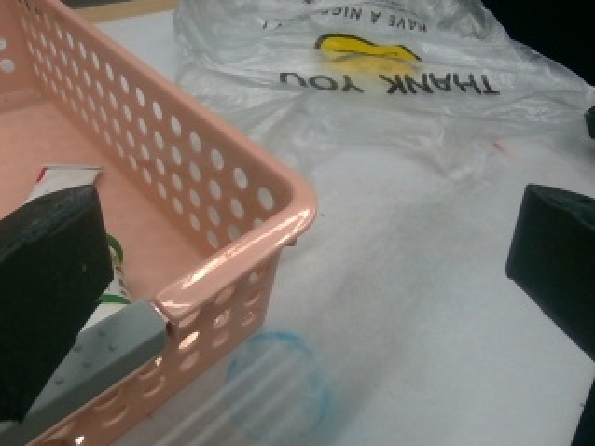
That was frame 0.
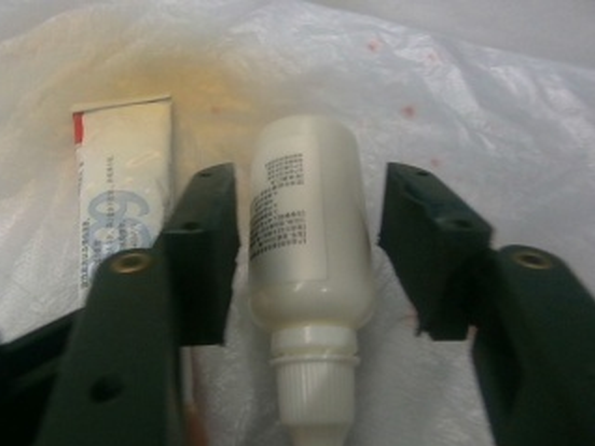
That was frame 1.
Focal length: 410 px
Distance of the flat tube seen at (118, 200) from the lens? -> approx. 113mm
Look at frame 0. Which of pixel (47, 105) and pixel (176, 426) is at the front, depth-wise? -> pixel (176, 426)
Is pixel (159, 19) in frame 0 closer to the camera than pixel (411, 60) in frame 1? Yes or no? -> no
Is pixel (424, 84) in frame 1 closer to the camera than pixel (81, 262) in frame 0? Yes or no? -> no
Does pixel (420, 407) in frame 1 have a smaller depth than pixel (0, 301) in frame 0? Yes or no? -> no
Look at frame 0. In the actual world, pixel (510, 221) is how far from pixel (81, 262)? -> approx. 273mm
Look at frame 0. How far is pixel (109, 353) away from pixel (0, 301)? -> approx. 40mm
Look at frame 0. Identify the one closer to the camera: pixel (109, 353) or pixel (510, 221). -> pixel (109, 353)
